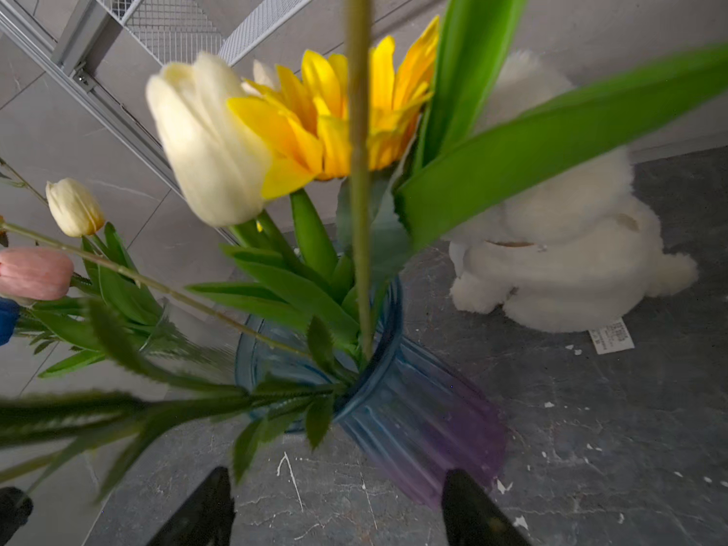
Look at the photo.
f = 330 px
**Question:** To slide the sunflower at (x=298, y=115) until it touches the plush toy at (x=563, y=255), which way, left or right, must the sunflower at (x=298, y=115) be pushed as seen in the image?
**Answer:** Right

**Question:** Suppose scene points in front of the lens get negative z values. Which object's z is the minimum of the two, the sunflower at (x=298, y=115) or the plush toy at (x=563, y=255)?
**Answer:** The plush toy

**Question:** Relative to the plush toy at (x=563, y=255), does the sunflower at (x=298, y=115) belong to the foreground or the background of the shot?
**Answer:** The foreground

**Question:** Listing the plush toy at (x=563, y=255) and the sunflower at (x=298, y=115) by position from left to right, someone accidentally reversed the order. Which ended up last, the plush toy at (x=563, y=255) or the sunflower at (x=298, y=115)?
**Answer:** The sunflower

